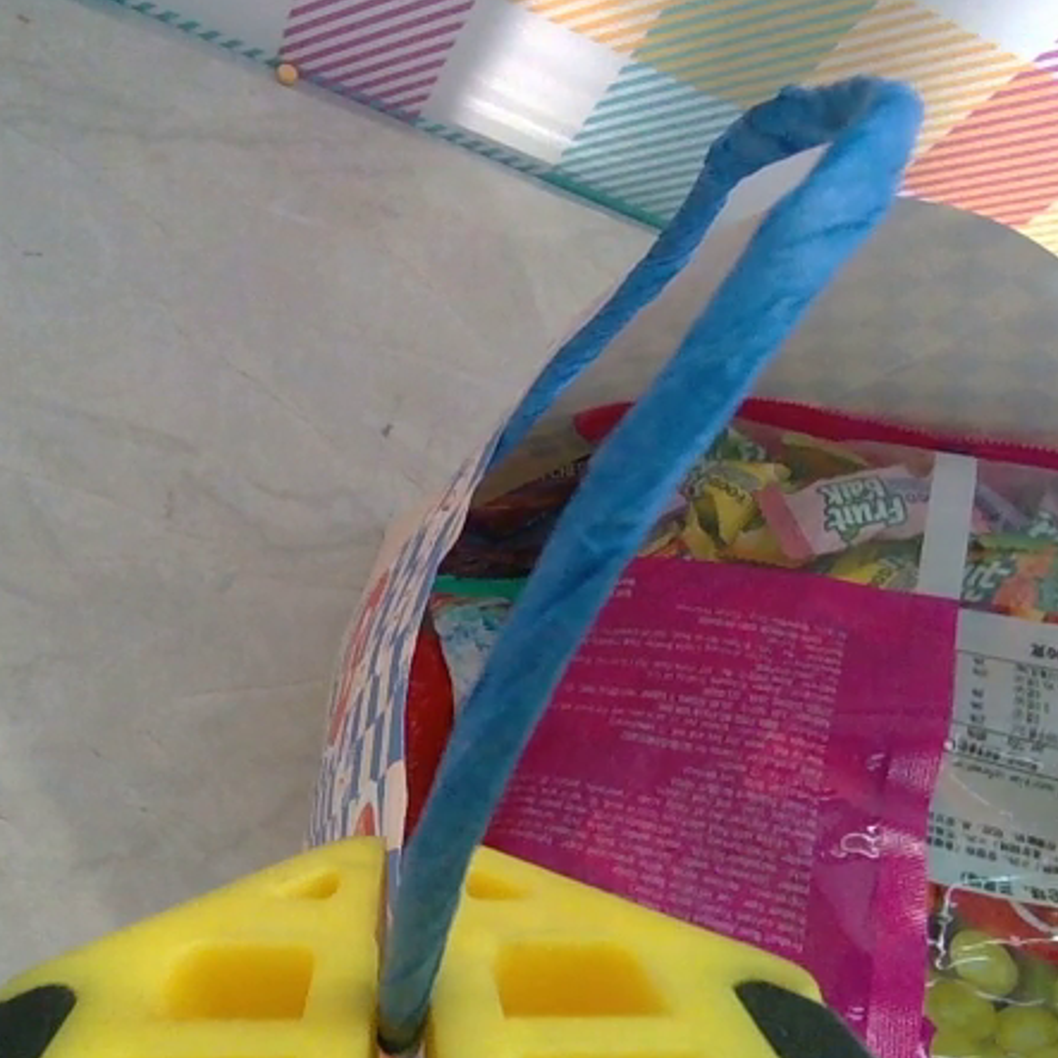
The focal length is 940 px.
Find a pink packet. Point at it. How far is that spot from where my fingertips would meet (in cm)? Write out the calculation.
Where the fingertips would meet: at (402, 888), depth: about 9.3 cm
Pink packet: at (829, 517), depth: about 24.4 cm
Forward = object depth - fingertip depth = 24.4 - 9.3 = 15.1 cm
Right of the fingertips: about 11.3 cm
Down from the fingertips: about -3.9 cm
Straight-line distance = sqrt(forward^2 + right^2 + down^2) = sqrt(15.1^2 + 11.3^2 + (-3.9)^2) = 19.3 cm
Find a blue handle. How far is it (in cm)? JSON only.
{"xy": [868, 118], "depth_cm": 5.0}
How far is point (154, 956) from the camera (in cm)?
6.7
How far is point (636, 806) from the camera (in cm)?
22.0
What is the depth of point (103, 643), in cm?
38.0
